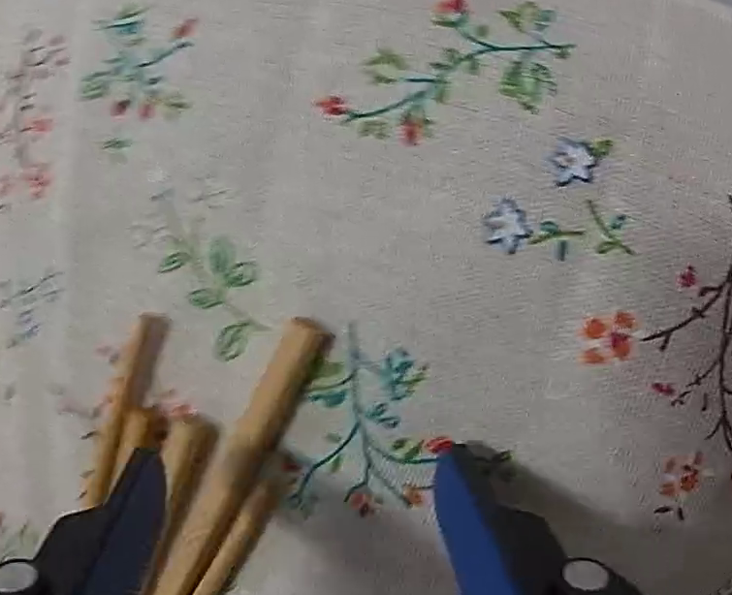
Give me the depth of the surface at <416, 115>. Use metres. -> 0.121 metres
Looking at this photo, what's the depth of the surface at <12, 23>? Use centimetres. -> 16.3 centimetres
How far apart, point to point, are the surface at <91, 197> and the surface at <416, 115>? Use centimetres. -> 9.3 centimetres
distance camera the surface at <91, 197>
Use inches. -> 6.0 inches
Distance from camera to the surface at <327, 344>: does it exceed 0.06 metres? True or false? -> true
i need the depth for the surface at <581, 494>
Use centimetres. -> 11.4 centimetres
